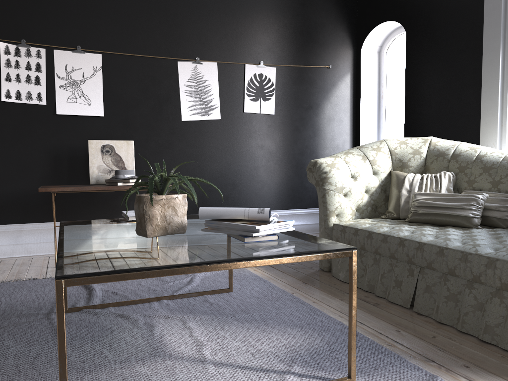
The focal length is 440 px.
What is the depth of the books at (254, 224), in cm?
199.2
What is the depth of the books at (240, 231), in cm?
202.1
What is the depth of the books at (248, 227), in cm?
200.2
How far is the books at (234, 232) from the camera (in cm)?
204.5
